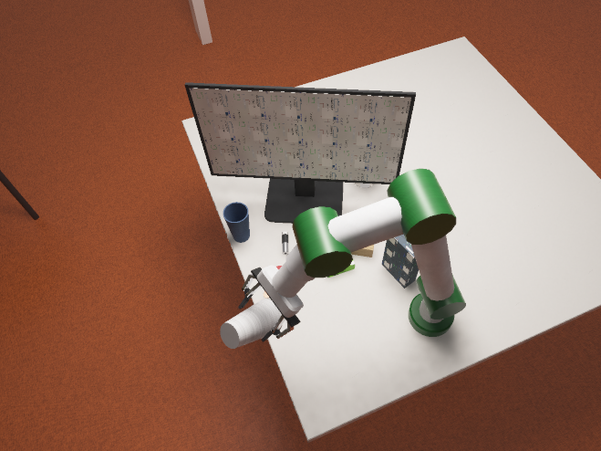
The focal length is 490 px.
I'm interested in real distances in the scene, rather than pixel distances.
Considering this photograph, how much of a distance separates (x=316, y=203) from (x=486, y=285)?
51.1cm

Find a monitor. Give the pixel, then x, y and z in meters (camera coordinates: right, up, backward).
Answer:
(302,140), at (0.005, 0.211, -1.222)

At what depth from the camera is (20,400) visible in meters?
1.900

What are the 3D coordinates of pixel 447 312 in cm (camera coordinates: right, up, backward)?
(32.9, -19.5, -109.2)

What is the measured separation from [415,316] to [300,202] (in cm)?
46.3

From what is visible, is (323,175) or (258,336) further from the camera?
(323,175)

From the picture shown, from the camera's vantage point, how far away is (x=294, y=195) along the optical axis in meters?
1.433

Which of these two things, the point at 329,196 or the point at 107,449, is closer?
the point at 329,196

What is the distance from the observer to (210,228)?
7.556ft

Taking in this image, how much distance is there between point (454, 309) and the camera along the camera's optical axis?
1089mm

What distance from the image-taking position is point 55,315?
2.090m

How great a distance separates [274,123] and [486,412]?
1351 millimetres

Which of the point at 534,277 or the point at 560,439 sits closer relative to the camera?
the point at 534,277

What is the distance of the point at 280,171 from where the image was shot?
132.9 cm

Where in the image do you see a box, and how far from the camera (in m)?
(400,260), 1.198 m

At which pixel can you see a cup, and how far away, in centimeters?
(237, 215), 133.6 centimeters

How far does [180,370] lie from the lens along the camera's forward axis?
193.8 centimetres

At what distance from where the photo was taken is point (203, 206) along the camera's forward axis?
7.790 feet

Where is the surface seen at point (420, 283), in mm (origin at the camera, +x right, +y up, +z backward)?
(273, -131, -1110)

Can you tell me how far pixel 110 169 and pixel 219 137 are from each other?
1.490m
